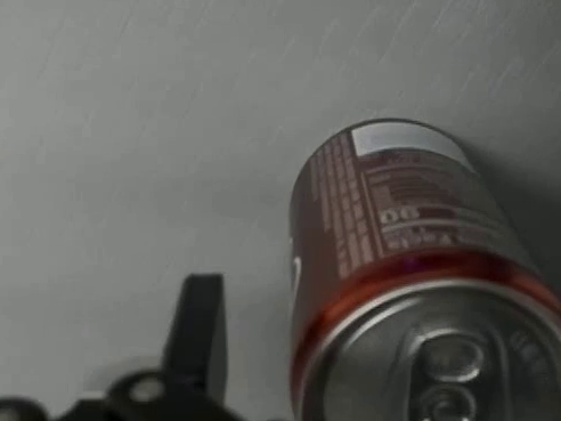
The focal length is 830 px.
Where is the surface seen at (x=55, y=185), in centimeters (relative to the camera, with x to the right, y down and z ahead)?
(-6.7, -0.7, 24.9)

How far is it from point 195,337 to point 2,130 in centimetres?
13.6

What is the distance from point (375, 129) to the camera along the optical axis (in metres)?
0.226

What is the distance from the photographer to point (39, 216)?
25.3 cm

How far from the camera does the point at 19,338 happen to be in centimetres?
26.9

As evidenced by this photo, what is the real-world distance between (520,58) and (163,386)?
15.8 cm

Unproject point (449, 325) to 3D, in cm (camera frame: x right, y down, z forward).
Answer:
(3.0, 2.1, 14.8)

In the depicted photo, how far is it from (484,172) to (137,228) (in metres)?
0.105

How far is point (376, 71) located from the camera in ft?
0.767

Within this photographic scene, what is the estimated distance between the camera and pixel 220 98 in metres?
0.238

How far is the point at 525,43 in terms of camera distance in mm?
230

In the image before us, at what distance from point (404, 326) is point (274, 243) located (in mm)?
110

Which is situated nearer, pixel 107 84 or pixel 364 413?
pixel 364 413

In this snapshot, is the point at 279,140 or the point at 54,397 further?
the point at 54,397

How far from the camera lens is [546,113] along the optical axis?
23.7cm

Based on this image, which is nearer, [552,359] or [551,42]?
[552,359]

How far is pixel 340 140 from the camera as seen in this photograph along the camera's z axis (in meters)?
0.228

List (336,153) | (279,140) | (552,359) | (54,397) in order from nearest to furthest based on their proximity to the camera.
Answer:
(552,359)
(336,153)
(279,140)
(54,397)

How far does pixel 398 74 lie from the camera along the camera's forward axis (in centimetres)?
23.4

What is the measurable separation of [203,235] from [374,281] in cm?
11.2

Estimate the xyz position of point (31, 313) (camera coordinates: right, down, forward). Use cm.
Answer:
(-7.9, 3.3, 26.5)

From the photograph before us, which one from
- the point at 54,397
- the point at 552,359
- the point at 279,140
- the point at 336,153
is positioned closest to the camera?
the point at 552,359

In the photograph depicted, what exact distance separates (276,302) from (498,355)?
119mm
